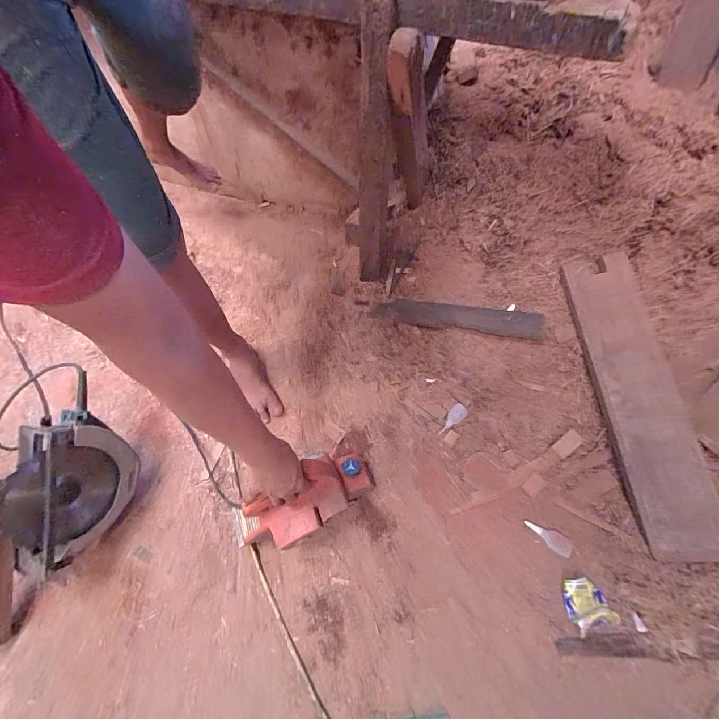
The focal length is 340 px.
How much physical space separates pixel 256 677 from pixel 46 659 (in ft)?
1.252

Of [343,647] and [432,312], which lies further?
[432,312]

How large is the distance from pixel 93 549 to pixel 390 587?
0.601 m

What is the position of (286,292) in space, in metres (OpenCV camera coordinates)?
(-0.239, -0.219, 1.105)

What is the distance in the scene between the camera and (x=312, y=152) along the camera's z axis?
3.725ft

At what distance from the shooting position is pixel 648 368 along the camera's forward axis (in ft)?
2.537

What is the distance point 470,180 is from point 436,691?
3.794ft

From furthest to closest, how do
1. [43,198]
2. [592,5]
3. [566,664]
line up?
[566,664] > [592,5] > [43,198]

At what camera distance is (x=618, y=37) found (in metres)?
0.537

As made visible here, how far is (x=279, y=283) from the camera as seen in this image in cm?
113.1

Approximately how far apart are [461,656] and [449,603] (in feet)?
0.265

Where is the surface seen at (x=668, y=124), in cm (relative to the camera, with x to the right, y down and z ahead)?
(71.6, -54.5, 78.6)

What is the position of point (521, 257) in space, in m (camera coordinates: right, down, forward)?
(0.449, -0.283, 0.937)

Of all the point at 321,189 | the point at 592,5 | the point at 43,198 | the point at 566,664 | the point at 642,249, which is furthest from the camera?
the point at 321,189

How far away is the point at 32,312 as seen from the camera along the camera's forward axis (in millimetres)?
1015

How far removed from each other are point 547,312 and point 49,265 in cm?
101.0

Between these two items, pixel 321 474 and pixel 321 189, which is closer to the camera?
pixel 321 474

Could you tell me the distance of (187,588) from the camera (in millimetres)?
648

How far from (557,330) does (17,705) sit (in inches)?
52.83

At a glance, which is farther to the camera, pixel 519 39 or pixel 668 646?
pixel 668 646

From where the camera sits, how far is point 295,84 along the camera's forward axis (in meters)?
1.002

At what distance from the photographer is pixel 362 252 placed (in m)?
1.045

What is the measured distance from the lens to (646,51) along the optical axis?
855mm
